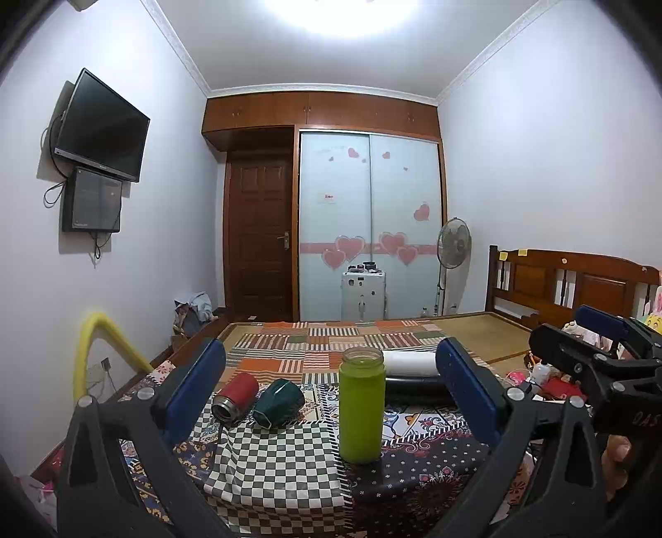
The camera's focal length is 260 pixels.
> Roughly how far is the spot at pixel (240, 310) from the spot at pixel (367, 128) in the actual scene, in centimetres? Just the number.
252.6
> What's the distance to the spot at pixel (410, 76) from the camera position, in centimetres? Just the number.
186.9
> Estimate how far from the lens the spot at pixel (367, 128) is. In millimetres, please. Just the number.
2262
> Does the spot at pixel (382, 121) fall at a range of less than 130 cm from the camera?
No
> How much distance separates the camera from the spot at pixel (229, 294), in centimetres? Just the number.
295.2
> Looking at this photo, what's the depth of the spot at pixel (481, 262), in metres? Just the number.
1.865
